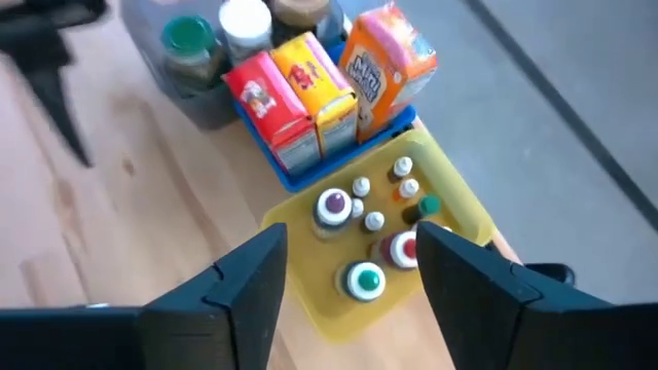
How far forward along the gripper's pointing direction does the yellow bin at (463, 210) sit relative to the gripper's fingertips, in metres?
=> 0.206 metres
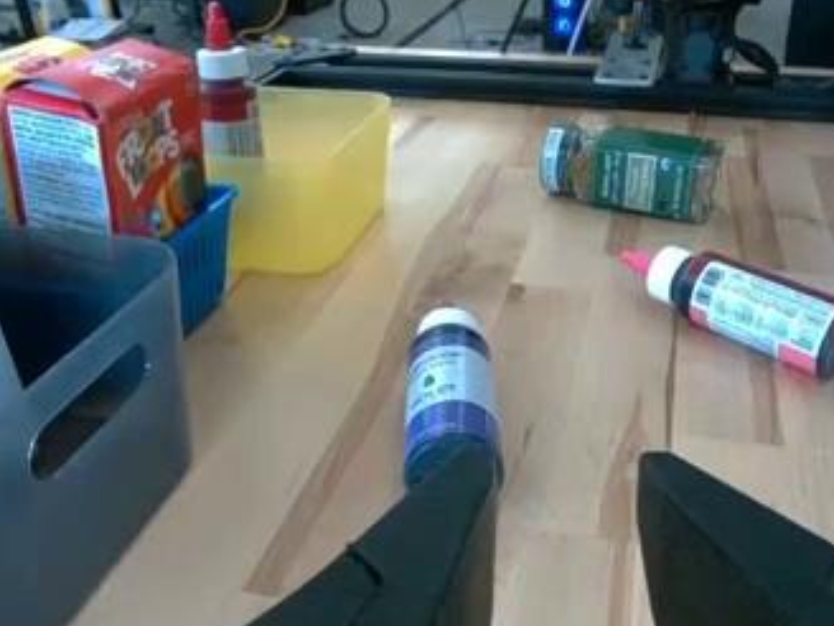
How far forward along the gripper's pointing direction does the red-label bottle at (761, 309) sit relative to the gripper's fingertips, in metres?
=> 0.273 metres
